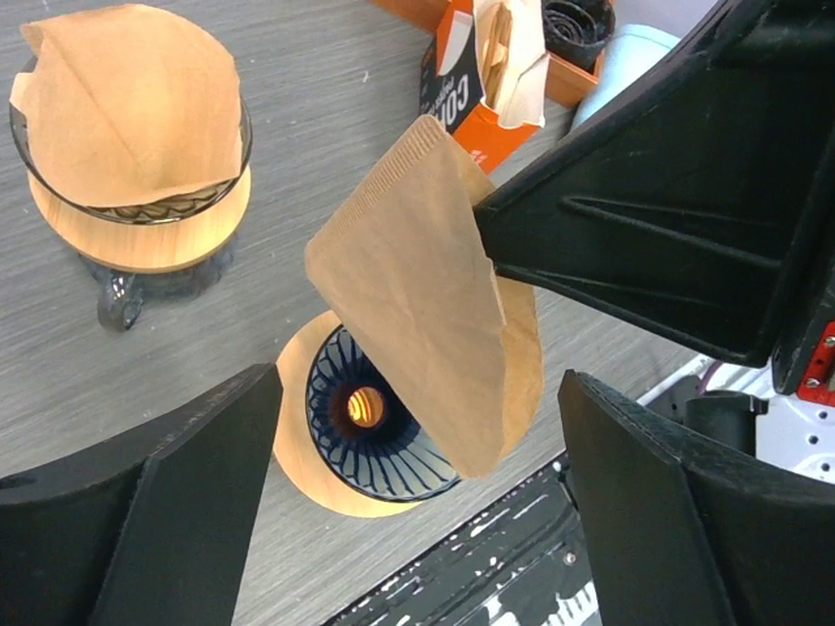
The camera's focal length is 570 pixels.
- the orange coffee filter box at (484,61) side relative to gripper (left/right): Right
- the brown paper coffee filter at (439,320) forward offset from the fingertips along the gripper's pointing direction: 0.026m
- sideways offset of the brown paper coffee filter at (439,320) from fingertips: Right 0.007m
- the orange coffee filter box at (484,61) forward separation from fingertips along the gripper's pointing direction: 0.367m
